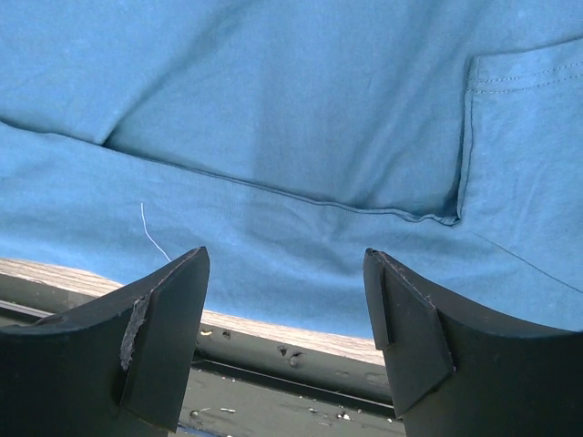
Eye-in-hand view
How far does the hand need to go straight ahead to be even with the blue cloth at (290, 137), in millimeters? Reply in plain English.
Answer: The blue cloth: 98 mm.
